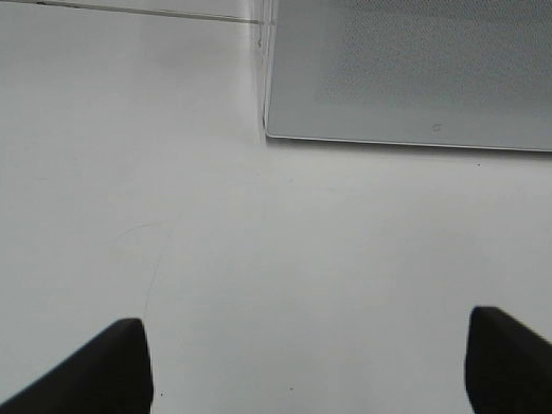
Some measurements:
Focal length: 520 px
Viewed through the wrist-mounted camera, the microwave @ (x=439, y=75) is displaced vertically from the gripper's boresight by 35 mm up.
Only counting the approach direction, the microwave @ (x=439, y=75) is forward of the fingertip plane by 394 mm.
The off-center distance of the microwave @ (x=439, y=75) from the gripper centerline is 124 mm right.
